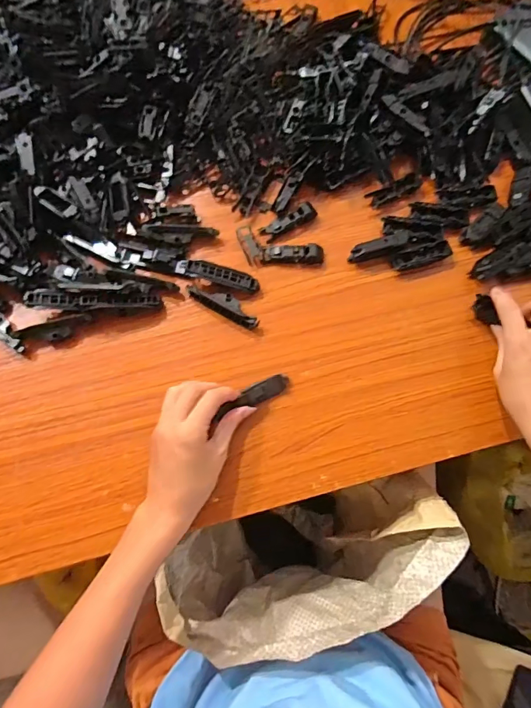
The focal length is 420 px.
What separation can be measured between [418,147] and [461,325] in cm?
22.0

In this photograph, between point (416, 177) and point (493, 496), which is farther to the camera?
point (493, 496)

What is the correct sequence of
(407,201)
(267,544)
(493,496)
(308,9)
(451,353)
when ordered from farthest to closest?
(493,496) → (267,544) → (308,9) → (407,201) → (451,353)

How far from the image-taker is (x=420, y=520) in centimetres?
42.1

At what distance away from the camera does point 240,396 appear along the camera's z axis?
0.394 meters

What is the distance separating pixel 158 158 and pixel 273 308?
8.37 inches

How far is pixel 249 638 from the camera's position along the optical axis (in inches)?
16.60

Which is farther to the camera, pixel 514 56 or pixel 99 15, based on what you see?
pixel 514 56

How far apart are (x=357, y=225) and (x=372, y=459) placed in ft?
0.839

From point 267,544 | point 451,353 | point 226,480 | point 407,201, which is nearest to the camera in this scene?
point 226,480

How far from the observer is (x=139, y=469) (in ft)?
1.312

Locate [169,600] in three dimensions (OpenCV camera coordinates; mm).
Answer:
(-93, 240, 411)

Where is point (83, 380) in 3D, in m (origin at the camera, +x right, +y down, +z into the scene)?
(-0.180, 0.026, 0.417)

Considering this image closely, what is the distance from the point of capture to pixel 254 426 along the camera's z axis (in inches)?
16.04

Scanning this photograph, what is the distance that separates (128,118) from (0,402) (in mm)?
326

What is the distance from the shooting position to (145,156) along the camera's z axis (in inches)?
18.23

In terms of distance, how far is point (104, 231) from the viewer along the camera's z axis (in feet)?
1.452

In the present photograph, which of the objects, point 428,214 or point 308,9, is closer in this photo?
point 428,214

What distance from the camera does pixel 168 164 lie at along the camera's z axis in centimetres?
45.9

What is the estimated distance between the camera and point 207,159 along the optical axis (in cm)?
47.4

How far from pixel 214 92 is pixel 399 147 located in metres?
0.222

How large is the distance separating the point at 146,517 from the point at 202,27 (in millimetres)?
522

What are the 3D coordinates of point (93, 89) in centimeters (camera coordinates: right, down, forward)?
(-18.3, -28.2, 45.0)
